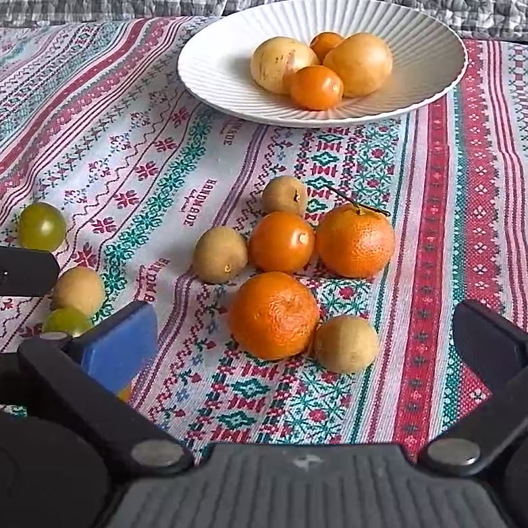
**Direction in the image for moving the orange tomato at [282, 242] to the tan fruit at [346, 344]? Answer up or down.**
down

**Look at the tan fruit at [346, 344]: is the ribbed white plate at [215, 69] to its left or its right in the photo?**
left

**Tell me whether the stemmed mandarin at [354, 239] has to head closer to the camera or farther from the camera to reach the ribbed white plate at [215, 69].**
farther

